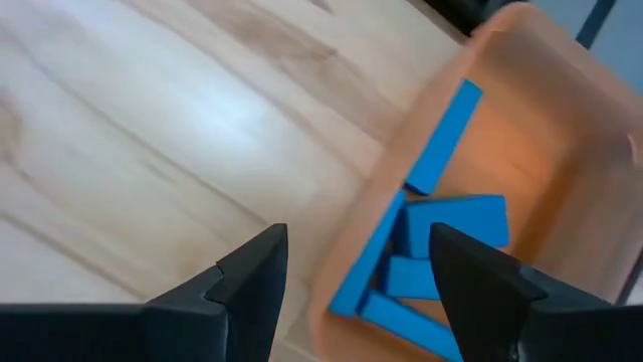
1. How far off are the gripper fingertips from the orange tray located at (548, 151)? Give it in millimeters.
195
